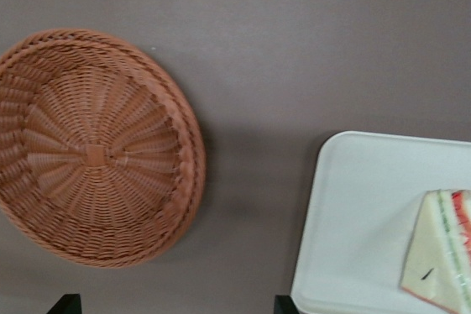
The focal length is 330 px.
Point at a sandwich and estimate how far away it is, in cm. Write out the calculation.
Location: (442, 253)
Edges: (435, 191), (435, 306)
Span in the image = 306 - 191 = 115 px
True span ≈ 13.6 cm
Depth = focal length * true span / span in the image = 330 * 13.6 / 115 = 39.0 cm
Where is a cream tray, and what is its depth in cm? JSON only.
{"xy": [353, 222], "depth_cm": 42.6}
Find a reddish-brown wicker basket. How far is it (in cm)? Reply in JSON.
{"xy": [89, 148], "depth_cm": 42.6}
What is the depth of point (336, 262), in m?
0.449
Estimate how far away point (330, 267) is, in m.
0.452
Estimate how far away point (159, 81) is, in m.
0.343
